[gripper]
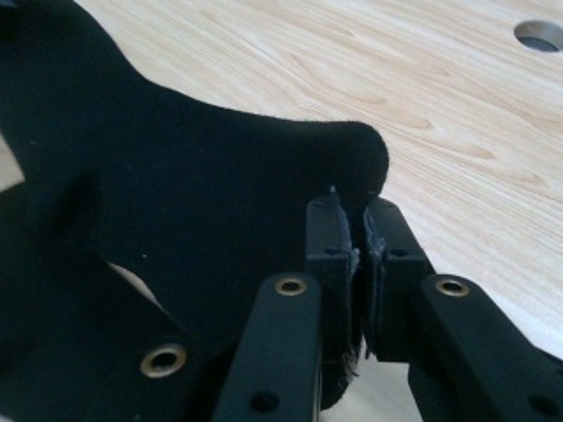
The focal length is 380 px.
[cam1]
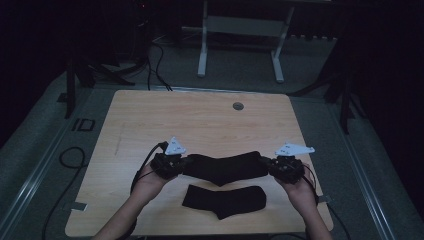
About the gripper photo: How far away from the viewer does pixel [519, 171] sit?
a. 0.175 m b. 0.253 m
b. 0.253 m
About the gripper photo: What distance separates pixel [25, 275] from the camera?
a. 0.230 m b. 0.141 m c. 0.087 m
a. 0.230 m
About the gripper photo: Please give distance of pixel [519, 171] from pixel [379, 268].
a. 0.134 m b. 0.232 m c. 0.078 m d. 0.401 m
b. 0.232 m
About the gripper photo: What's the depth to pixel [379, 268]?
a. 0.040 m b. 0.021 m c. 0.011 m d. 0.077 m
d. 0.077 m
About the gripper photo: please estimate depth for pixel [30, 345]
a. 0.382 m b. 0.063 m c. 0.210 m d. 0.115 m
c. 0.210 m
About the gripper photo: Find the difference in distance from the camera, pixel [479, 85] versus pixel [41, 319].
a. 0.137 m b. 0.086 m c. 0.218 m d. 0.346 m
b. 0.086 m
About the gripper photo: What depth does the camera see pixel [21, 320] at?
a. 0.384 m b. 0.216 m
b. 0.216 m
